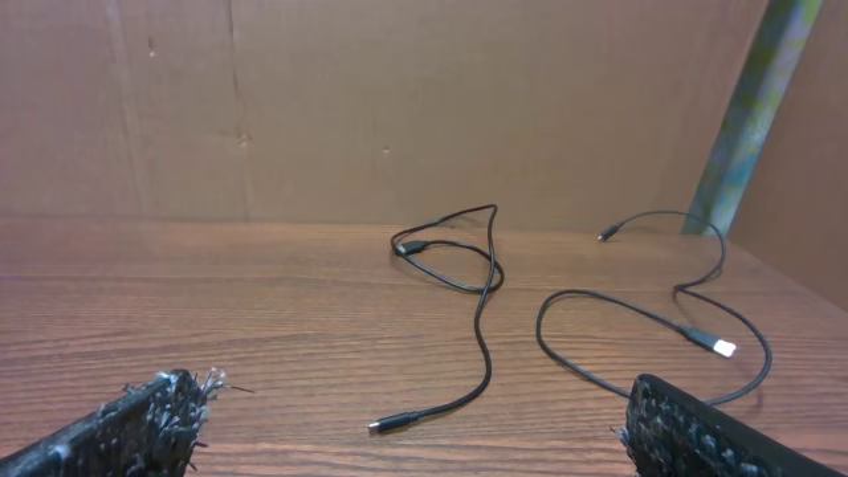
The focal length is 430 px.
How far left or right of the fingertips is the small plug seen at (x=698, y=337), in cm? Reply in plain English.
Best guess: 27 cm right.
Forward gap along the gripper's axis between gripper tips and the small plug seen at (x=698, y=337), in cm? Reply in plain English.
27 cm from the fingertips.
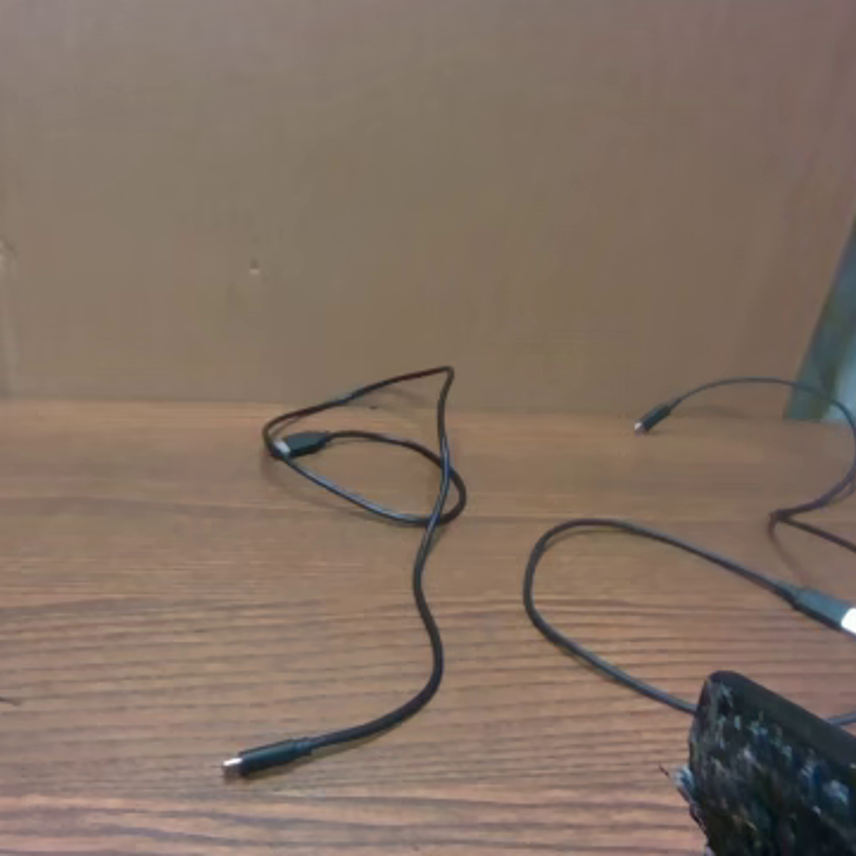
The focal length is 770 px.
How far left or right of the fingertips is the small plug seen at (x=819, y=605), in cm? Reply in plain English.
Best guess: 27 cm right.
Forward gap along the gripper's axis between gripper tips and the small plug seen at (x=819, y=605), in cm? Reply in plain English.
27 cm from the fingertips.
